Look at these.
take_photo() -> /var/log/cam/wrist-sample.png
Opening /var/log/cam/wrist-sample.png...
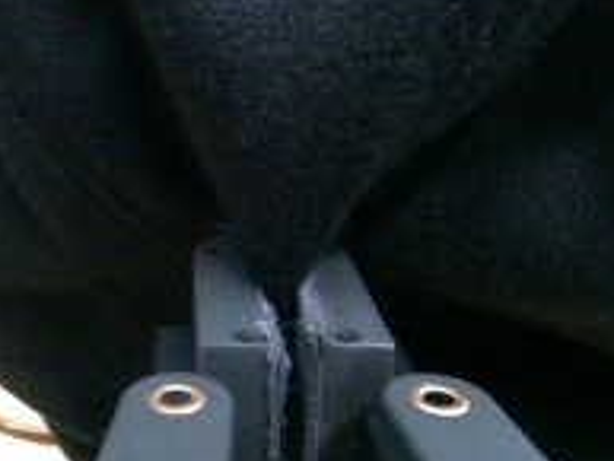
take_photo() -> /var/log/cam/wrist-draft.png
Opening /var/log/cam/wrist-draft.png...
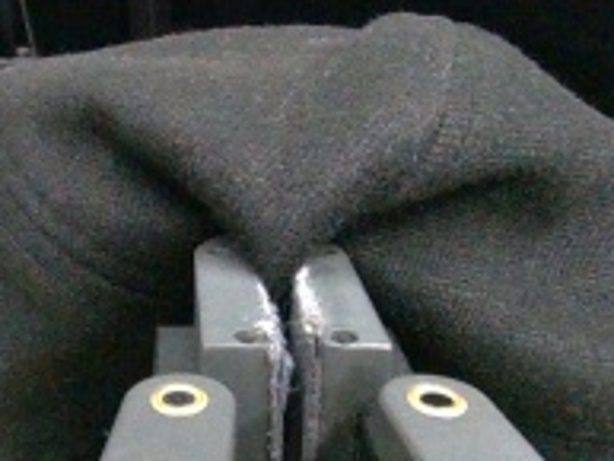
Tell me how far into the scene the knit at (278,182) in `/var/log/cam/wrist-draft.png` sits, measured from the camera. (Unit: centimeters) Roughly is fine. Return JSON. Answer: {"estimate_cm": 9}
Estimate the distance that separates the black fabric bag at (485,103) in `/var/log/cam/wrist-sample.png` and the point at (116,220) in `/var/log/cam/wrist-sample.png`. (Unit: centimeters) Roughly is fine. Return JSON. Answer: {"estimate_cm": 6}
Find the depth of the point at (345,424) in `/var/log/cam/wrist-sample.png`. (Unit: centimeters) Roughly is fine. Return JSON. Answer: {"estimate_cm": 8}
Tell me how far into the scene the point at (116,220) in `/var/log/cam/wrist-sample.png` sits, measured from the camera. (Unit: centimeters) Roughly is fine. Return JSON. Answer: {"estimate_cm": 11}
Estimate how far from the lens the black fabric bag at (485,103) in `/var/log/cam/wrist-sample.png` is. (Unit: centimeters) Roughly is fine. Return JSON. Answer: {"estimate_cm": 9}
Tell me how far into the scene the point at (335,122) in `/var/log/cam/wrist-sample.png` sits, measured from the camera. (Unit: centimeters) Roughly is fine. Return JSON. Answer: {"estimate_cm": 8}
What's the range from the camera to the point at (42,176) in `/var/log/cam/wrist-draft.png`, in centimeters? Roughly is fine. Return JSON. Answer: {"estimate_cm": 10}
